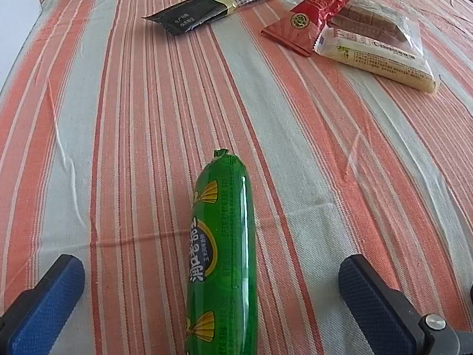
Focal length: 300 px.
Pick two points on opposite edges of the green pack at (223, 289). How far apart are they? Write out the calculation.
Physical size ≈ 2.2 cm
Opposite edges: (187, 288), (256, 291)
Size in the image = √((256 - 187)² + (291 - 288)²) = 69 px
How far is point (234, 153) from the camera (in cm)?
14.7
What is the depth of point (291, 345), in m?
0.095
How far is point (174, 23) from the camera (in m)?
0.210
